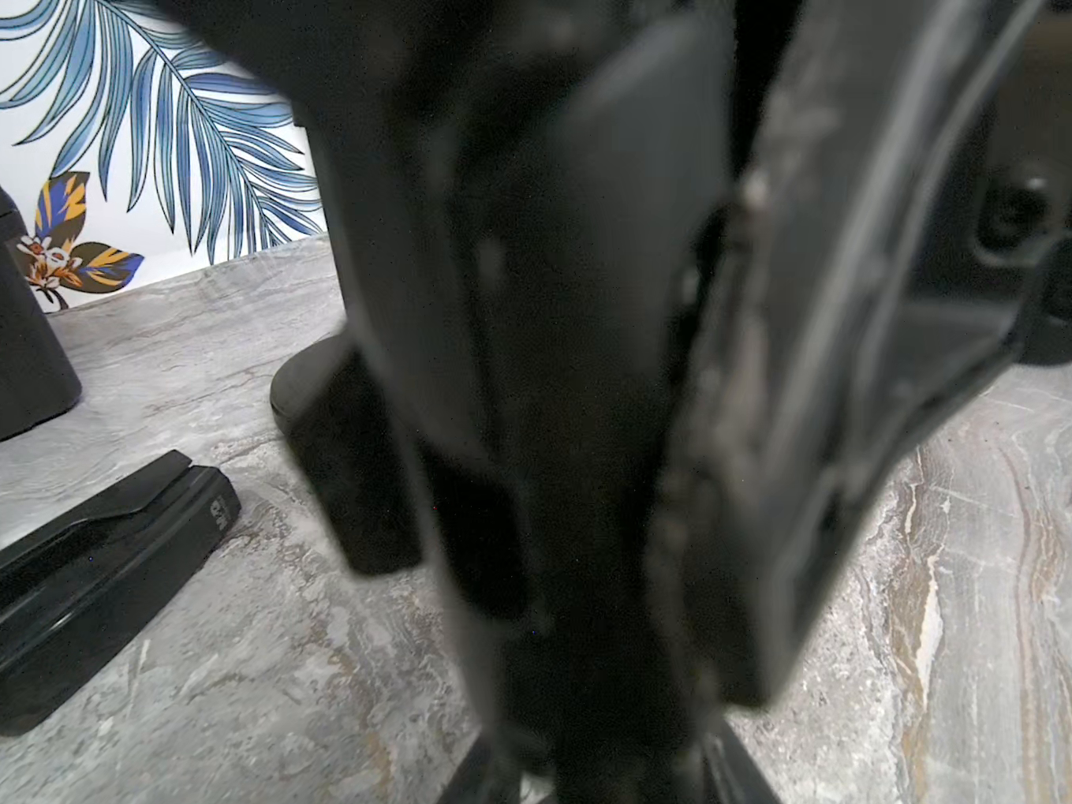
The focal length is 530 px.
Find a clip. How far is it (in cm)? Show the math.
Location: (53, 589)
Edge pixels: (18, 539), (100, 670)
Span in pixels = √((100 − 18)² + (670 − 539)²) = 155 px
Actual span ≈ 5.4 cm
Depth = focal length × actual span ÷ span in pixels = 530 × 5.4 ÷ 155 = 18.5 cm
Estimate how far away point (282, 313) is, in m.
0.409
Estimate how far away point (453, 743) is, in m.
0.167
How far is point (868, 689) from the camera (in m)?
0.184
